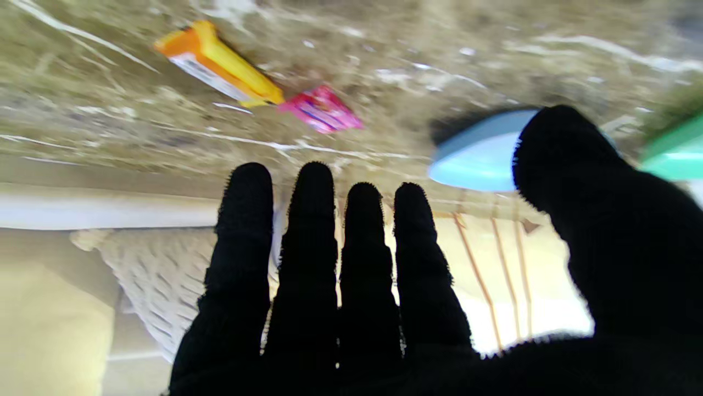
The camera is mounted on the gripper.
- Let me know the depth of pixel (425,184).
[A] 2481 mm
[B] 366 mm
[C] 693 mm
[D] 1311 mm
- [B]
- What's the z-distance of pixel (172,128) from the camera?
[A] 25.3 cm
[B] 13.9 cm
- [A]
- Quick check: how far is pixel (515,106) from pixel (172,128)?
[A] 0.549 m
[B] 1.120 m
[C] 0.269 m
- [C]
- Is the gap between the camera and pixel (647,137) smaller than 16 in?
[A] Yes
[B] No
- [A]
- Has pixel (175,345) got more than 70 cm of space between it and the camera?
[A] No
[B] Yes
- [A]
